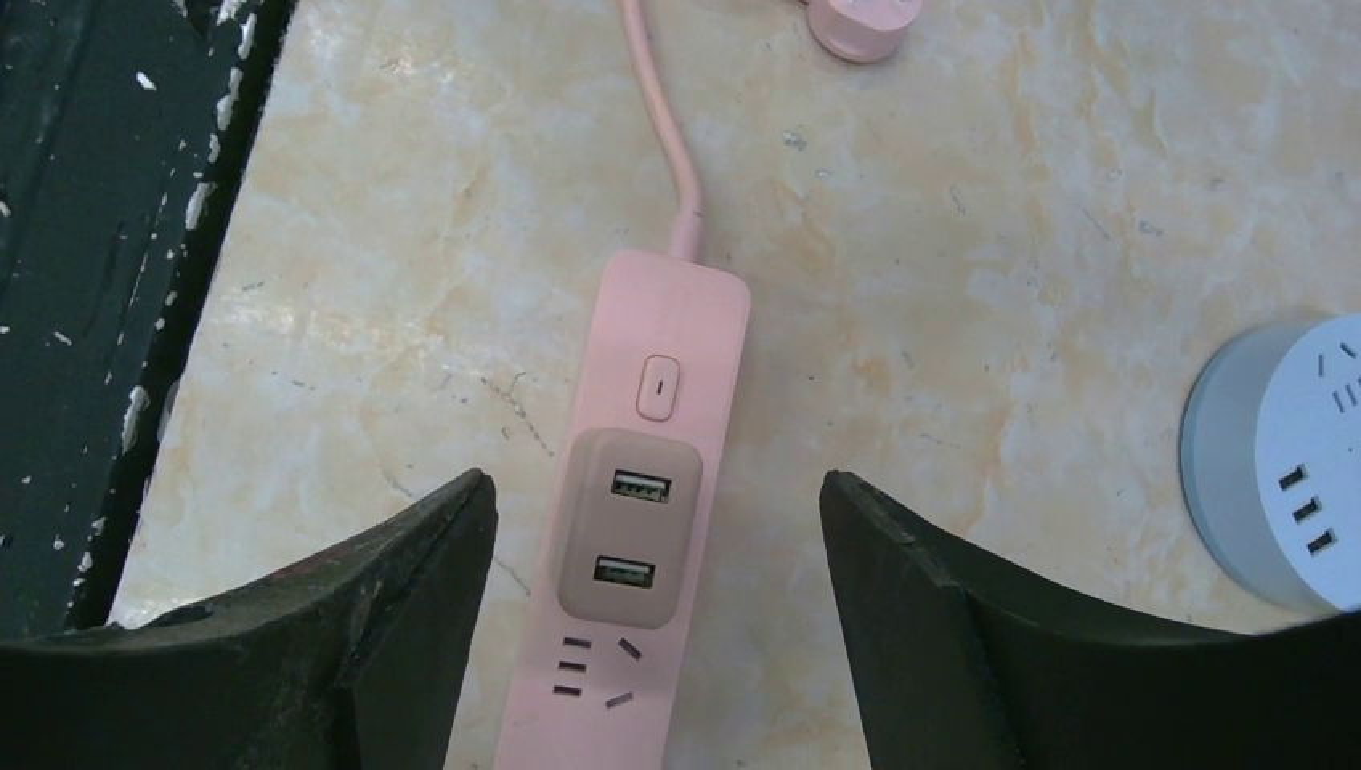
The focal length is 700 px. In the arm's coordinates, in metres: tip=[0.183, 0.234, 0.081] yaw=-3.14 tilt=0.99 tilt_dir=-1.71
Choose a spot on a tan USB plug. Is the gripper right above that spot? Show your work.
Tan USB plug: pixel (636, 472)
Where the gripper would land: (638, 481)
Gap right in the image ≈ -0.001 m
Gap up in the image ≈ 0.002 m
Image right, in the arm's axes = (cos(yaw), sin(yaw)) = (cos(-3.14), sin(-3.14)) = (-1.000, -0.002)
Image up, in the arm's axes = (-sin(yaw), cos(yaw)) = (0.002, -1.000)
Move = gap right × image right + gap up × image up = -0.001 × (-1.000, -0.002) + 0.002 × (0.002, -1.000) = (0.001, -0.002) m
Goal = tip + move = (0.183, 0.234) + (0.001, -0.002) = (0.184, 0.232) m
Distance to move = √(0.001² + (-0.002)²) = 0.002 m
Lined up (within 0.02 m)? 0.002 < 0.02, so yes
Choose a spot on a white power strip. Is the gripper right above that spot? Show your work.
White power strip: pixel (1273, 409)
Where the gripper would land: (638, 481)
Gap right in the image ≈ 0.218 m
Gap up in the image ≈ 0.024 m
Image right, in the arm's axes = (cos(yaw), sin(yaw)) = (cos(-3.14), sin(-3.14)) = (-1.000, -0.002)
Image up, in the arm's axes = (-sin(yaw), cos(yaw)) = (0.002, -1.000)
Move = gap right × image right + gap up × image up = 0.218 × (-1.000, -0.002) + 0.024 × (0.002, -1.000) = (-0.218, -0.024) m
Goal = tip + move = (0.183, 0.234) + (-0.218, -0.024) = (-0.035, 0.210) m
Distance to move = √((-0.218)² + (-0.024)²) = 0.219 m
Lined up (within 0.02 m)? 0.219 ≥ 0.02, so no
